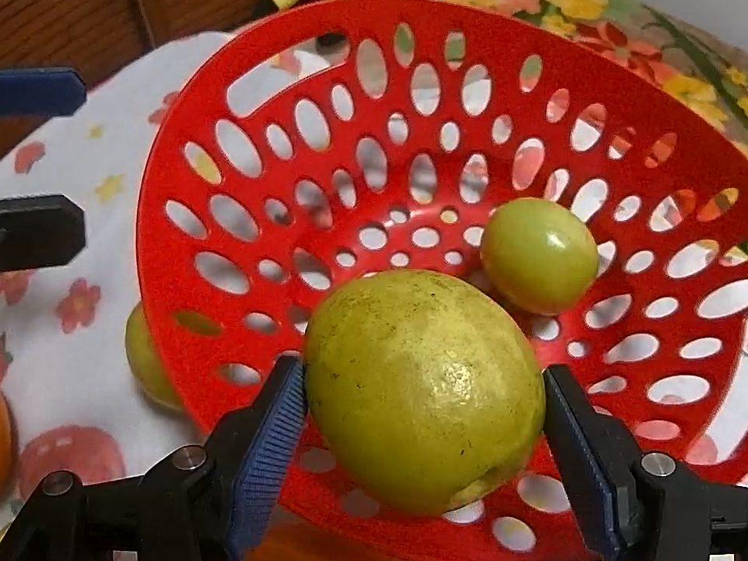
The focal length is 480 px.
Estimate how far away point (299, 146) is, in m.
0.220
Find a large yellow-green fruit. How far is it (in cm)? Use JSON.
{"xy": [428, 388], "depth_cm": 9.3}
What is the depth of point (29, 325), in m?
0.207
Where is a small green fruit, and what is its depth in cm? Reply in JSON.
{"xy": [541, 253], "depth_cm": 19.6}
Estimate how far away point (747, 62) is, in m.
0.910
